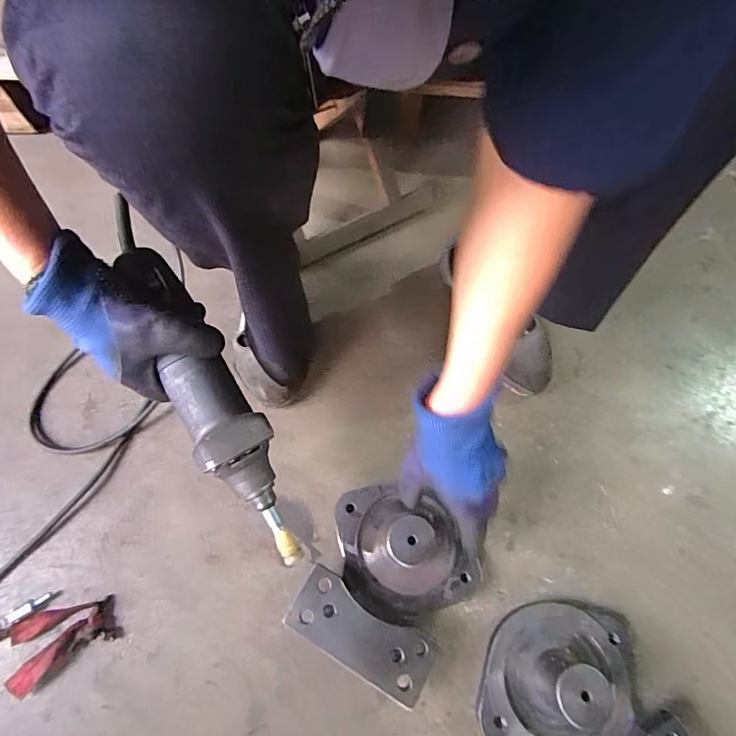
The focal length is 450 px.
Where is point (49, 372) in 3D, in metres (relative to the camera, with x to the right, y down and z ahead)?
(-0.407, 0.006, 0.575)

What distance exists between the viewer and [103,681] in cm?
45.3

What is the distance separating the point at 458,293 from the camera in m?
0.354

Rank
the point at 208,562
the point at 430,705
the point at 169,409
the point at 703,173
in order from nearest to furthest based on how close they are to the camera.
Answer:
the point at 703,173 < the point at 430,705 < the point at 208,562 < the point at 169,409

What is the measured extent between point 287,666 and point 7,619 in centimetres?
29.9

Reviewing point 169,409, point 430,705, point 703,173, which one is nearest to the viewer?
point 703,173

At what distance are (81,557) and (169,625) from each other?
126 mm

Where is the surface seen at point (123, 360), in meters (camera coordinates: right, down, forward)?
(-0.194, -0.006, 0.357)

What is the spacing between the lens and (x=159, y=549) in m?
0.502

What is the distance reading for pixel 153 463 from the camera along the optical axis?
0.540m

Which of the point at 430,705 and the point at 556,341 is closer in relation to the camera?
the point at 430,705

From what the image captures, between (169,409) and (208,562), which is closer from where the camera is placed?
(208,562)

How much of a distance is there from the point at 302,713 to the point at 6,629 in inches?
12.61

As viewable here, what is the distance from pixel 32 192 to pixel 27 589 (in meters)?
0.413

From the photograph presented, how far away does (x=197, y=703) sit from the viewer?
447mm

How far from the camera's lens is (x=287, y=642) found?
46.3 centimetres

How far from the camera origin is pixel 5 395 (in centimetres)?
56.8

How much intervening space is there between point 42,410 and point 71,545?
17.1cm

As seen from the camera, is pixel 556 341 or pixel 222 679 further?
pixel 556 341

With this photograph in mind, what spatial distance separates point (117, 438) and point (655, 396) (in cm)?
68.0

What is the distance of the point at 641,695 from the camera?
44.3 cm

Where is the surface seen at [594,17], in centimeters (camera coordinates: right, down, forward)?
(17.4, -26.8, 34.4)

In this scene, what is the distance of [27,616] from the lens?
47.2 centimetres
